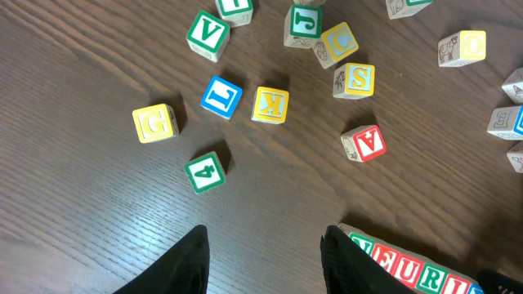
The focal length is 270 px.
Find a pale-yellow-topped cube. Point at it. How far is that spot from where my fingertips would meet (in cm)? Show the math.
Where the fingertips would meet: pixel (260, 241), depth ≈ 9.5 cm
Pale-yellow-topped cube: pixel (155, 119), depth ≈ 23.6 cm
Forward = object depth − fingertip depth = 23.6 − 9.5 = 14.1 cm
Right of the fingertips ≈ -9.5 cm
Down from the fingertips ≈ -5.8 cm
Total distance = √(forward² + right² + down²) = √(14.1² + (-9.5)² + (-5.8)²) = 18.0 cm
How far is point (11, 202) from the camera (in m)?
0.252
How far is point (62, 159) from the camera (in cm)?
25.6
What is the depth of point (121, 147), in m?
0.262
